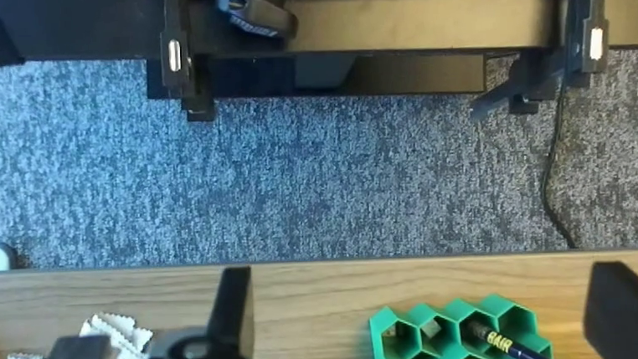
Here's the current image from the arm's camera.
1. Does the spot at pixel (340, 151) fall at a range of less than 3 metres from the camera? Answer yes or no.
Yes
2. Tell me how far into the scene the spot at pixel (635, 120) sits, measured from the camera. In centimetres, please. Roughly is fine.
123 centimetres
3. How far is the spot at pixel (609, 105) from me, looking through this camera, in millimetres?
1229 millimetres
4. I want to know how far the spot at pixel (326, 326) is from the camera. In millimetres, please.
437 millimetres
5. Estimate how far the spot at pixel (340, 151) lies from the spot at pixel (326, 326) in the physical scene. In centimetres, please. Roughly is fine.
78 centimetres
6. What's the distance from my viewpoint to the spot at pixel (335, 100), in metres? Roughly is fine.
1.19 metres
